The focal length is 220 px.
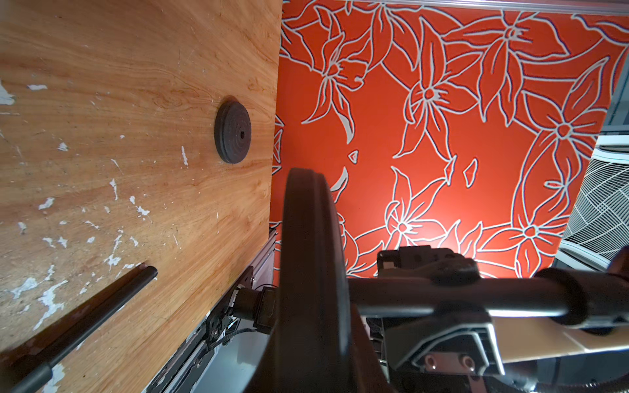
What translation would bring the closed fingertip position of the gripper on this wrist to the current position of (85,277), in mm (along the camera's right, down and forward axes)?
(-226, 29, 118)

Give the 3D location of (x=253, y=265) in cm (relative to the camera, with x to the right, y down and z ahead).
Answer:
(-19.0, 20.6, 64.3)

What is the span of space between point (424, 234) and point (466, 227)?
0.131 m

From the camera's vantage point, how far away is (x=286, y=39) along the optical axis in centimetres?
70.1

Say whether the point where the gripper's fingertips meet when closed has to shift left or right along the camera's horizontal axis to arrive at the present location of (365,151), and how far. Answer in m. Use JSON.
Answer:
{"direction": "right", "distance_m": 0.155}

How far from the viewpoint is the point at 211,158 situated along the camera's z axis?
38.5cm

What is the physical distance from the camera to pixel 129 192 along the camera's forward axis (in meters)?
0.245

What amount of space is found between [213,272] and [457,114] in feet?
2.511

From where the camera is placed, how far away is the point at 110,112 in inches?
8.46

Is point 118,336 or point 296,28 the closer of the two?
point 118,336

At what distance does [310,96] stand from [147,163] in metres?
0.558

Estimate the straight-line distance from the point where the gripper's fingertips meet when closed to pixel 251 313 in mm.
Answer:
496

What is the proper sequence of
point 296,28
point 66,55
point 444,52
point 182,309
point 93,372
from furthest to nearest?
point 296,28 → point 444,52 → point 182,309 → point 93,372 → point 66,55

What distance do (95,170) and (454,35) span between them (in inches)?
32.94

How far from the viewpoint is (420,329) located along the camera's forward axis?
0.081 meters

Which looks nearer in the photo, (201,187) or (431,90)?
(201,187)

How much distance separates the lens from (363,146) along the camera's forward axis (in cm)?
72.8

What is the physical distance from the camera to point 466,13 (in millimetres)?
618

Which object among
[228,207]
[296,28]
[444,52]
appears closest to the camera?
[228,207]

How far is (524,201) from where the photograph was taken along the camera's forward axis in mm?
687

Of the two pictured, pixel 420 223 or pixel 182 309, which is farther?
pixel 420 223

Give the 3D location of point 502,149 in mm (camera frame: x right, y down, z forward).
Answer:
(557, -114, 669)

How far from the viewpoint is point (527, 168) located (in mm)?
668

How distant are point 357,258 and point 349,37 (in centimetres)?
68.4

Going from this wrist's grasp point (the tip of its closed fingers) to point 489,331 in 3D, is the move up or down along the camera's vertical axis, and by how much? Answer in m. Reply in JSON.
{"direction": "down", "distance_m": 0.023}

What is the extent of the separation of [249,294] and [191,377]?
0.515 meters

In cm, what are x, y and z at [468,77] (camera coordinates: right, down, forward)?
(44.1, -30.9, 64.6)
